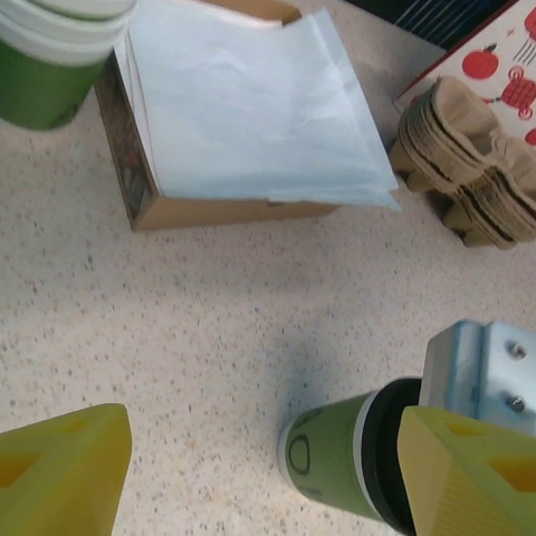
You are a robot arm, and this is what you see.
- L/R of the cup located at (338, 447) w.r.t. gripper: right
- remaining TCP advance to the cup located at (338, 447) (mm): 116
- Aim at the cup located at (338, 447) image vertical direction: down
